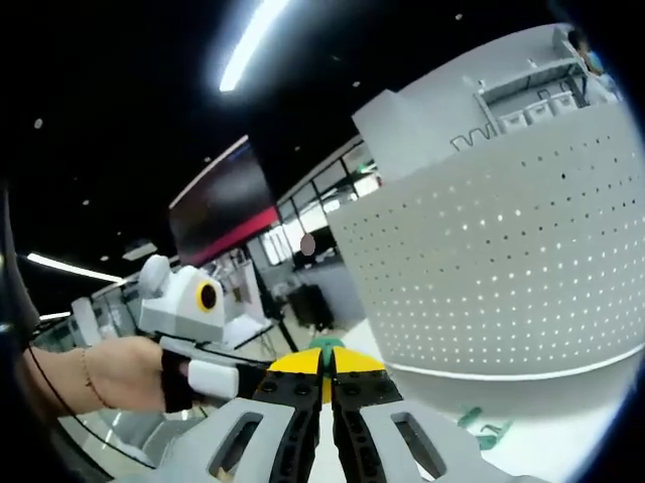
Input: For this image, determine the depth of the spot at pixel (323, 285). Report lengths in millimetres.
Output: about 2581 mm
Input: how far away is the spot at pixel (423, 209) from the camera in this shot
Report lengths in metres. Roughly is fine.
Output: about 0.27 m
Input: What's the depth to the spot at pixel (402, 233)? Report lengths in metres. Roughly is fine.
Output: about 0.31 m
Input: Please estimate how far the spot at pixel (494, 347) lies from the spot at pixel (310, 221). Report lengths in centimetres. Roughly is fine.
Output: about 515 cm
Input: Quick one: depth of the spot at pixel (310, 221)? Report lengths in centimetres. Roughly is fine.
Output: about 528 cm
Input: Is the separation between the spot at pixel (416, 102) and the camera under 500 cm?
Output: yes
